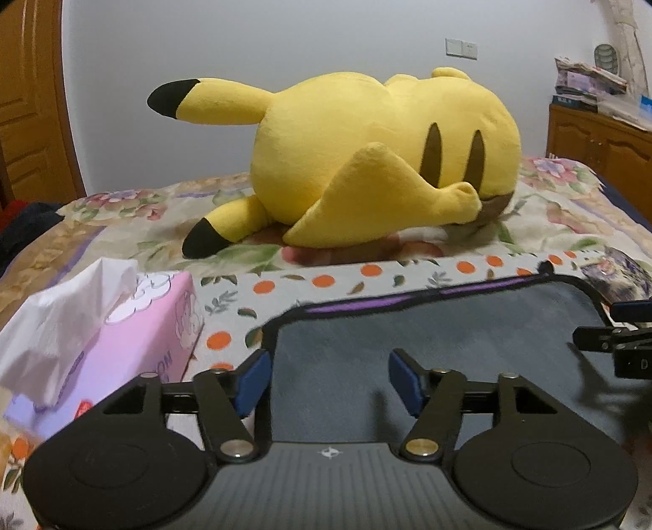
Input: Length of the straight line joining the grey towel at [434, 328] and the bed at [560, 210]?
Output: approx 0.48 meters
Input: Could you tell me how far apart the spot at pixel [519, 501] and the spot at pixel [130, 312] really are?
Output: Around 0.21 meters.
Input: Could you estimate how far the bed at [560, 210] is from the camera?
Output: Maybe 0.48 meters.
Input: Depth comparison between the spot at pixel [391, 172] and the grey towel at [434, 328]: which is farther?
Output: The spot at pixel [391, 172], I'd say.
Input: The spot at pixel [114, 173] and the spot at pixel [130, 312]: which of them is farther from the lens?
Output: The spot at pixel [114, 173] is more distant.
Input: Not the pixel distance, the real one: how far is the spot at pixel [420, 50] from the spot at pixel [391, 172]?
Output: 1.31 meters or so.
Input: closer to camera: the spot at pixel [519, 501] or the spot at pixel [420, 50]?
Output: Should be the spot at pixel [519, 501].
